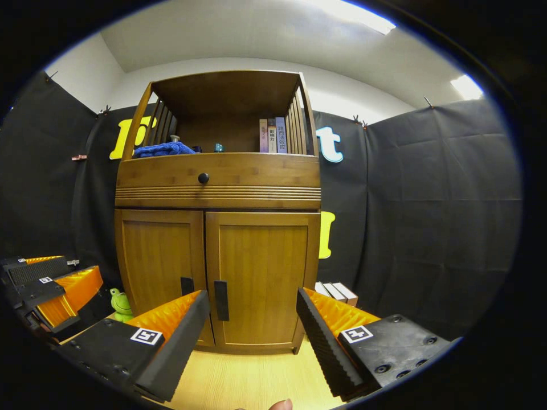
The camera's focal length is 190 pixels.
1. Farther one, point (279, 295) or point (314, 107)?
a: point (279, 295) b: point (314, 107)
b
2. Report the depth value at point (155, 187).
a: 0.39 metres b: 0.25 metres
a
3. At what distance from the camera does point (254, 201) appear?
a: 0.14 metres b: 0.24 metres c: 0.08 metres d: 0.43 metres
d
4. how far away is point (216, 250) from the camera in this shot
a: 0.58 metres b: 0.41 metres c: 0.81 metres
b
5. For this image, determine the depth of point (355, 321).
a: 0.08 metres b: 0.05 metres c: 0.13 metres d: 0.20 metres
a
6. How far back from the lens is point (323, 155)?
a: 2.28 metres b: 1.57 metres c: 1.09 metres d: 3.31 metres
c
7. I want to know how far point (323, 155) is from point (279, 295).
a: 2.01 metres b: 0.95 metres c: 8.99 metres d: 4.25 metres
b
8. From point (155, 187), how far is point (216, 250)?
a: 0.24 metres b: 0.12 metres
a
